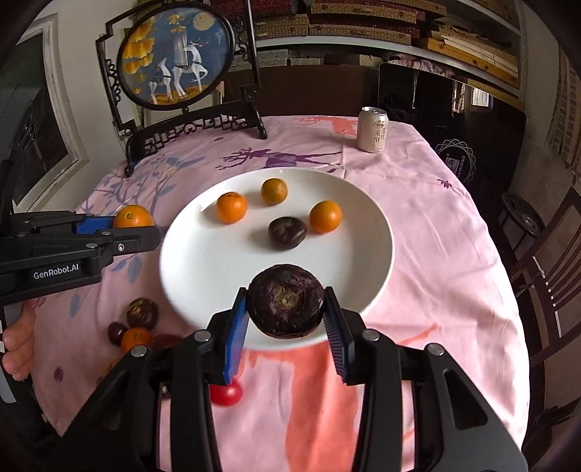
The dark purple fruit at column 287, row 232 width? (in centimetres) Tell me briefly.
4.1 cm, roughly.
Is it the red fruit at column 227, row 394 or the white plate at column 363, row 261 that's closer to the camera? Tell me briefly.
The red fruit, I think.
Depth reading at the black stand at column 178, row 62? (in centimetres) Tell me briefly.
The depth is 36.6 cm.
